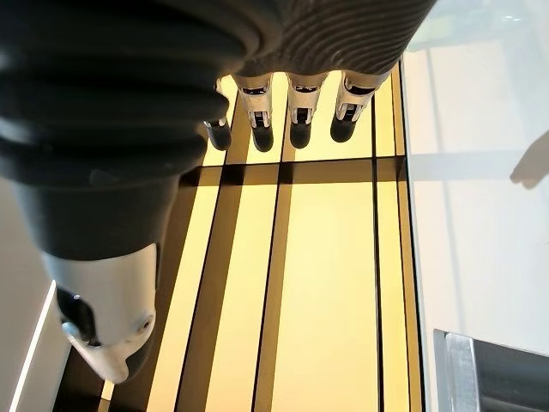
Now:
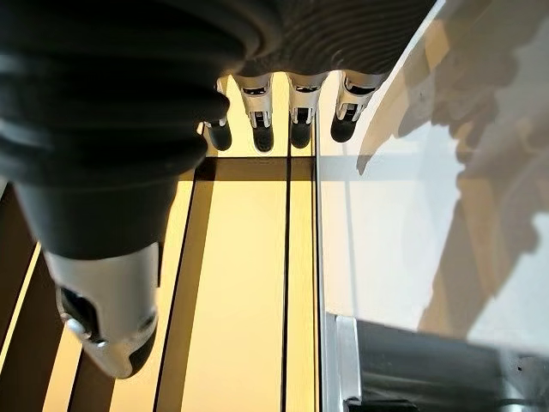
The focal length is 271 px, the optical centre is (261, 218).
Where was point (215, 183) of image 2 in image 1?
[293, 186]
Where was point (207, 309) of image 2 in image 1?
[293, 311]
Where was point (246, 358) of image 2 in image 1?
[336, 364]
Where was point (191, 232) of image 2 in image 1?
[274, 235]
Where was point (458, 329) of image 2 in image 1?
out of view
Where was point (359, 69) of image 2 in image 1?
on the gripper
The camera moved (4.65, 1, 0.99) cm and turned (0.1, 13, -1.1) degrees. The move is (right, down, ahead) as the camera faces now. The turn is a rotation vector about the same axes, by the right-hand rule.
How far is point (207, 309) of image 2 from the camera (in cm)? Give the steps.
Match in image 1: (293, 311)
Lens distortion: small
Corrected for the turn = (293, 311) rotated by (-0.1, -13, 1.1) degrees = (229, 312)
Parallax in x = 229 - 207 = 22 px
Pixels from centre = 229 - 261 = -32 px
Depth = (focal length * move right - pixels from centre * move ahead) / parallax = (271 * 4.65 - (-32) * 0.99) / 22 = (1260.15 - (-31.68)) / 22 = 1291.83 / 22 = 58.7 cm
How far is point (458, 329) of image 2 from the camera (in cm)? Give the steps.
Match in image 1: out of view, so can't triangulate
Estimated depth ~ 11.8 cm
